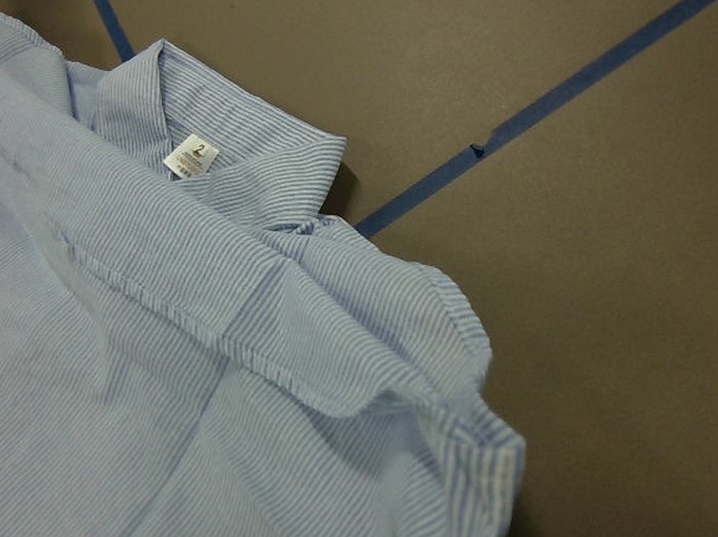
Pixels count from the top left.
1. Tell me: the spot at (15,356) or the spot at (543,281), which is nearer the camera?
spot at (543,281)
2. Work out how far the spot at (480,361) is from the camera's viewpoint. Answer in inches. Roughly is fine. Number only.
7
3. Less than 20 inches from the camera: is that where the spot at (213,470) is? Reply YES or NO.
YES
4. Range to the spot at (417,18)? Answer in inches. Roughly is fine. Number only.
12
